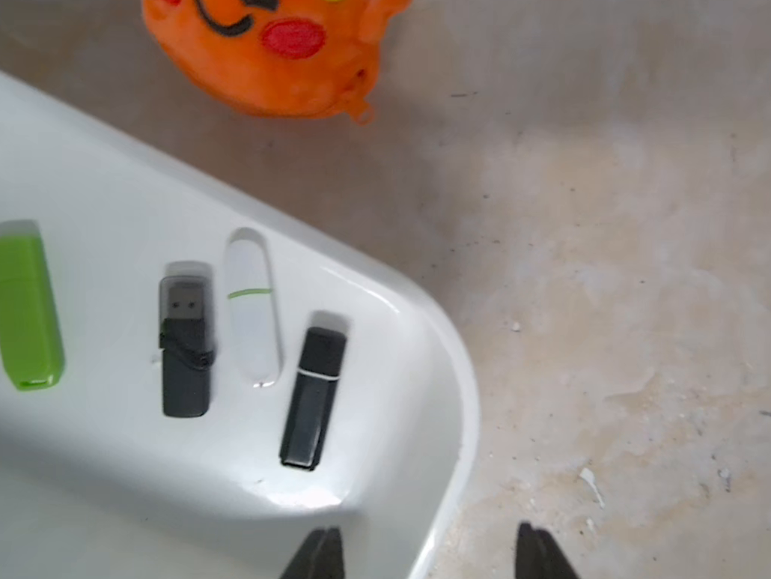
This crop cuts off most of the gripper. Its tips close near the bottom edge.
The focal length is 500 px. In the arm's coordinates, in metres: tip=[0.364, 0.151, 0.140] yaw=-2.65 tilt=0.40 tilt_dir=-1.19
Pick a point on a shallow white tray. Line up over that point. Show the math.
Shallow white tray: pixel (55, 539)
Where the gripper would land: (395, 377)
Error right in the image ≈ -0.137 m
Error up in the image ≈ -0.056 m
Image right, in the arm's axes = (cos(yaw), sin(yaw)) = (cos(-2.65), sin(-2.65)) = (-0.882, -0.472)
Image up, in the arm's axes = (-sin(yaw), cos(yaw)) = (0.472, -0.882)
Move = error right × image right + error up × image up = -0.137 × (-0.882, -0.472) + (-0.056) × (0.472, -0.882) = (0.094, 0.114) m
Target = tip + move = (0.364, 0.151) + (0.094, 0.114) = (0.458, 0.265) m
Distance to move = √(0.094² + 0.114²) = 0.148 m
Lined up to begin with (within 0.02 m)? 0.148 ≥ 0.02, so no
